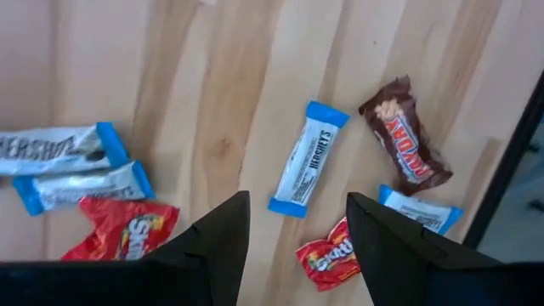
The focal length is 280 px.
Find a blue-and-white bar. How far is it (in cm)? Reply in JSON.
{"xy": [308, 159], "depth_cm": 21.5}
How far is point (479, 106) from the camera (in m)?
0.235
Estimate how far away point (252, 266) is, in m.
0.251
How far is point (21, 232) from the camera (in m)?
0.214
